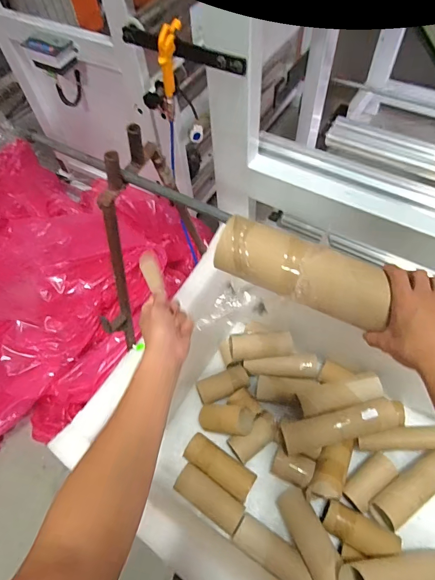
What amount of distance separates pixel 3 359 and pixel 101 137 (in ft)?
2.914

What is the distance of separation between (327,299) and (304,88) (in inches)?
40.86

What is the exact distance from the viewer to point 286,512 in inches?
39.28

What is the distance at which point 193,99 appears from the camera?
1088mm

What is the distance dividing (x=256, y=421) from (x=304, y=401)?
157 millimetres

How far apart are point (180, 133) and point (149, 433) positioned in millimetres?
1010

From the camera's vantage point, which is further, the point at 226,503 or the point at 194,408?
the point at 194,408

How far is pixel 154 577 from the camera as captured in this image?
3.437ft

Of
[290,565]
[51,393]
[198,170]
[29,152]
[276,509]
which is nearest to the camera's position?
[290,565]

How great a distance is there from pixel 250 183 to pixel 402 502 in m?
0.893

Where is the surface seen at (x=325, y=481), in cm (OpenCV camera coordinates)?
(28.8, 51.4, 98.1)

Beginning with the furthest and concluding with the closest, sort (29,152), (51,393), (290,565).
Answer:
1. (29,152)
2. (51,393)
3. (290,565)

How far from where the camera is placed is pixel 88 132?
4.650 ft

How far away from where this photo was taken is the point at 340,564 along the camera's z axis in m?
0.836

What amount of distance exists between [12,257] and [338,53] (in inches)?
72.02

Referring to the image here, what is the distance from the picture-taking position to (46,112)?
1.447m

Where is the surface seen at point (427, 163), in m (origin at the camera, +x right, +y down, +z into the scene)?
(0.840, -0.508, 1.464)

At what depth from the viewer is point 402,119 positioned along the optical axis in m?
1.867

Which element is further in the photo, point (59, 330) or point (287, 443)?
point (59, 330)

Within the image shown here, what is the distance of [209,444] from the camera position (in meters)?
1.071

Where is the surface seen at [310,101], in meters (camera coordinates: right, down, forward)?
(0.310, -0.627, 1.216)

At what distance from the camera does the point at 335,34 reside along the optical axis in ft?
3.525

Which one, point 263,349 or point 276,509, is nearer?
point 276,509
